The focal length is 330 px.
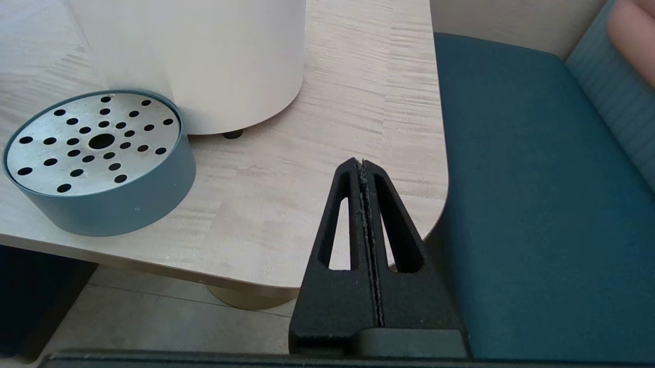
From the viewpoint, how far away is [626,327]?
466mm

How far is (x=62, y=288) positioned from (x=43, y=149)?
91.1 centimetres

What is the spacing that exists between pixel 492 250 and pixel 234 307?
75.2 cm

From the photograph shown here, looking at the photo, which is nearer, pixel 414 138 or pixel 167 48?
pixel 167 48

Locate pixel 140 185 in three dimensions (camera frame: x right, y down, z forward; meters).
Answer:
(-0.127, 0.000, 0.221)

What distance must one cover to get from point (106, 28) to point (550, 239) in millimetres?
652

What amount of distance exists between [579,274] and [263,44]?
0.57 m

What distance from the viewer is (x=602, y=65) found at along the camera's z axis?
88.6cm

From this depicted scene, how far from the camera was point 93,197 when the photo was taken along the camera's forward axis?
205 mm

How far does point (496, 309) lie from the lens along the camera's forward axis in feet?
1.55

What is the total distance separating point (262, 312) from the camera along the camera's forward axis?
0.97m

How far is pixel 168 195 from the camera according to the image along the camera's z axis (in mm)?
249

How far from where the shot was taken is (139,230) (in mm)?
247

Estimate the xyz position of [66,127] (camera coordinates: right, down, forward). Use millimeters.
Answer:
(-193, -43, 241)

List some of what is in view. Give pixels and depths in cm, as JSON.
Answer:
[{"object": "round perforated drip tray", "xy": [96, 158], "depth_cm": 22.1}]

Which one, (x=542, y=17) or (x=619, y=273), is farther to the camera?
(x=542, y=17)

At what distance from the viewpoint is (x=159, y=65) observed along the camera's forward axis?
0.24 m

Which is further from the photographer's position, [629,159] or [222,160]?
[629,159]
